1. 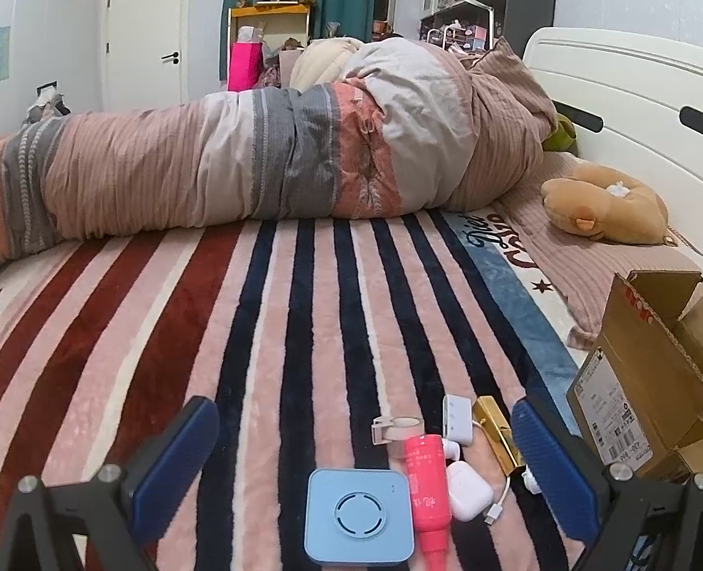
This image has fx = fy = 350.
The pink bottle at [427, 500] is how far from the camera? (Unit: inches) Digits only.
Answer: 8.8
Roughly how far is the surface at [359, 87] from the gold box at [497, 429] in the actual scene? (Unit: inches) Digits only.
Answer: 24.3
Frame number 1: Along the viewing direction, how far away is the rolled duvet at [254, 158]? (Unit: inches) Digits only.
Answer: 21.3
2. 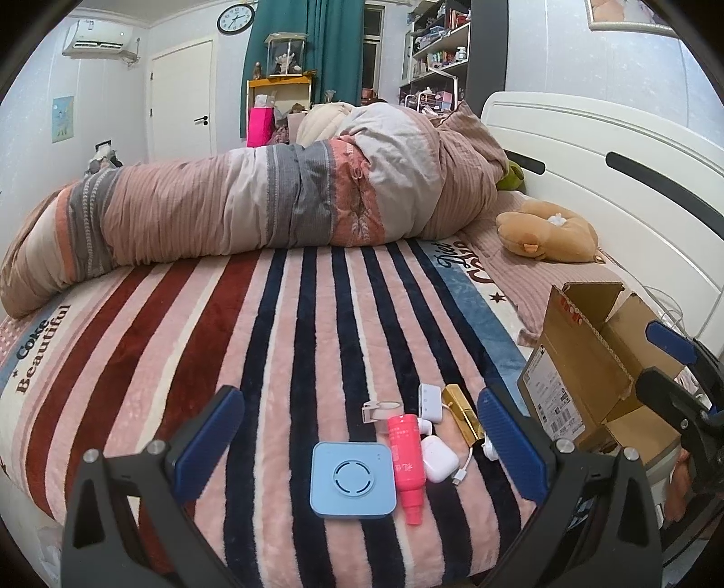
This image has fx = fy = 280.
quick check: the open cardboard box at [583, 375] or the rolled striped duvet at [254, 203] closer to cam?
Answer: open cardboard box
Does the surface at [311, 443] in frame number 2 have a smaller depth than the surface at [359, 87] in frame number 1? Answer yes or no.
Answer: Yes.
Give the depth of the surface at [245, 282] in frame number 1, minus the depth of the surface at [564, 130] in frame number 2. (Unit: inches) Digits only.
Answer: -6.7
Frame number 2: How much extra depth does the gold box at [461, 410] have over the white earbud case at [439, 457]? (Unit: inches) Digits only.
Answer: 2.1
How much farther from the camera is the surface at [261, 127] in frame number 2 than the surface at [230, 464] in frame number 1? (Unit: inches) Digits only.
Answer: 68.8
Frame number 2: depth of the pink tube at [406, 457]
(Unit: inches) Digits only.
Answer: 9.5
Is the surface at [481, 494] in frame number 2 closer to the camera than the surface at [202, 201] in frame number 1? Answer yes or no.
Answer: Yes.
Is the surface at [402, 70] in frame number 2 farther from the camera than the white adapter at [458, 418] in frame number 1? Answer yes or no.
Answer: Yes.
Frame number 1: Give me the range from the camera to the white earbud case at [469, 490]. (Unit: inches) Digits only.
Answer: 9.4
